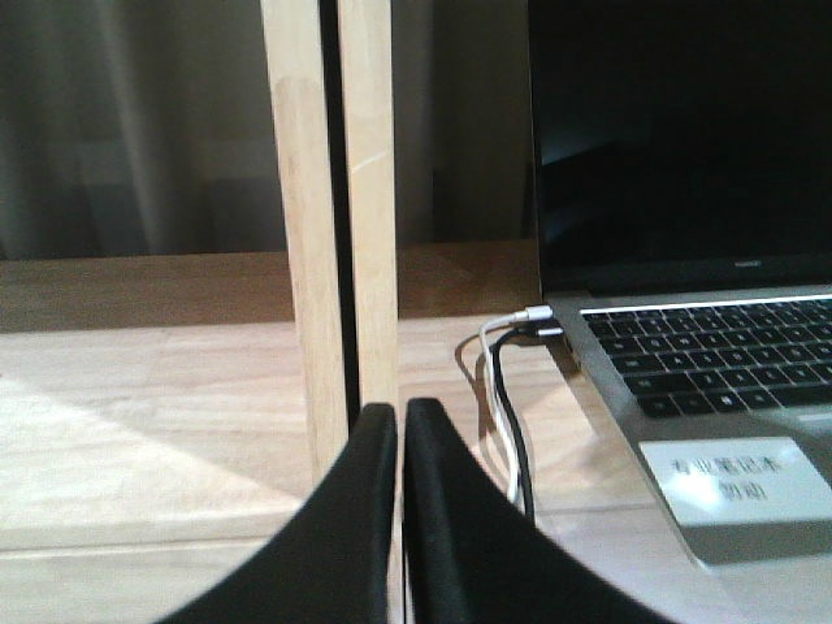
**What side-to-side motion aligns the claw with the laptop at (683, 111), in cm? No need to be exact. Number only. Positive means right.**
21

**Tell me how far into the scene the white label at (744, 480) sits, measured from the camera. Answer in cm. No need to be exact. Number only.**
31

**Must the end effector translate rightward to align with the white label at (744, 480)?**
yes

**What forward distance along the gripper's pointing direction separates the fingertips from the laptop at (683, 111), in cm? No need to be exact. Number only.**
37

**According to the camera on the gripper, do we move up or down to point at the laptop at (683, 111)?**
up

